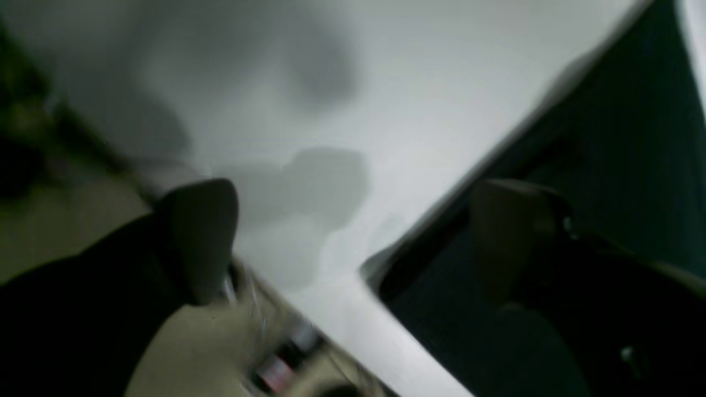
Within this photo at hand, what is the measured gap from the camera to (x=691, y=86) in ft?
0.786

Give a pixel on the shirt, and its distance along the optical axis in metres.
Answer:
[622, 143], 0.232 metres

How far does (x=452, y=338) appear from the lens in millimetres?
224

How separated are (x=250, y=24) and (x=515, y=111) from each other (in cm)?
16.3

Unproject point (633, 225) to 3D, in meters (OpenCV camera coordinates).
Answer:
(0.236, 0.020, 0.255)

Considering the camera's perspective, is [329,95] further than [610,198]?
No

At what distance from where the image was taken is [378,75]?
16.2 centimetres

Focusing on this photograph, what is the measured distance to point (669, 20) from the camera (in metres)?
0.216

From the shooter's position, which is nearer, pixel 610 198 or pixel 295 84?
pixel 295 84

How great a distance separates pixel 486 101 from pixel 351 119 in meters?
0.088

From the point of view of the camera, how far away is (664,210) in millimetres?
262

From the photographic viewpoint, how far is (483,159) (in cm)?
19.8

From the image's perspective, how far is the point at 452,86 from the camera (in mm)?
176

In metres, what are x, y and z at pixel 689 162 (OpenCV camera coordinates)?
(0.290, -0.035, 0.258)

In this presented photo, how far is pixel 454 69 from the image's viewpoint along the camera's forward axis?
17.2 cm

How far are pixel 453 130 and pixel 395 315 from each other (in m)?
0.128

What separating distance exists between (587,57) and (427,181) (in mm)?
140

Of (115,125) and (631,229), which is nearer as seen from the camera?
(115,125)
